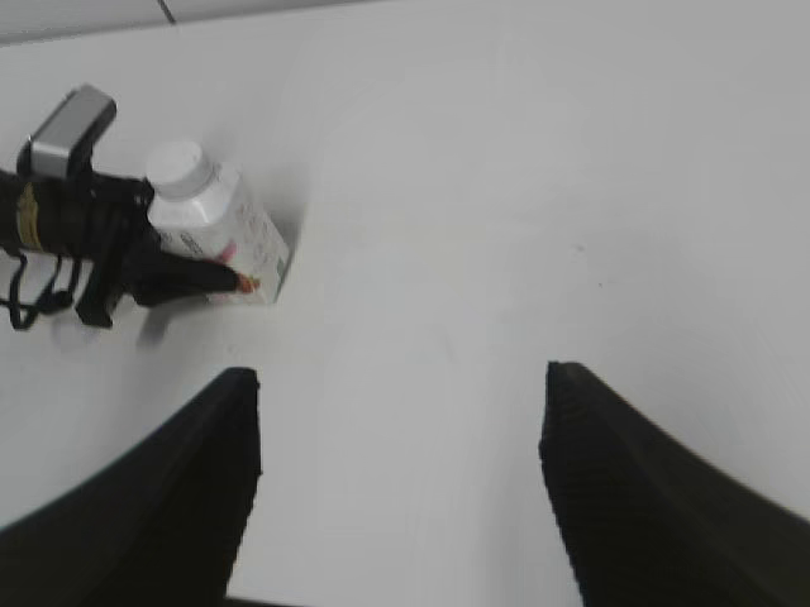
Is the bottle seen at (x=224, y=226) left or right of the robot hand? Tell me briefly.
left
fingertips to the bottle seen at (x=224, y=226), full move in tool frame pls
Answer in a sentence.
The gripper should go 11.1 cm left, 6.3 cm down and 28.8 cm forward.
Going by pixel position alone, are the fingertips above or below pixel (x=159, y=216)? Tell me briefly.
The fingertips appear below pixel (x=159, y=216) in the 2D image.
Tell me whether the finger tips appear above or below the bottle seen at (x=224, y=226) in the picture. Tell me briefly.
The finger tips appear below the bottle seen at (x=224, y=226) in the picture.
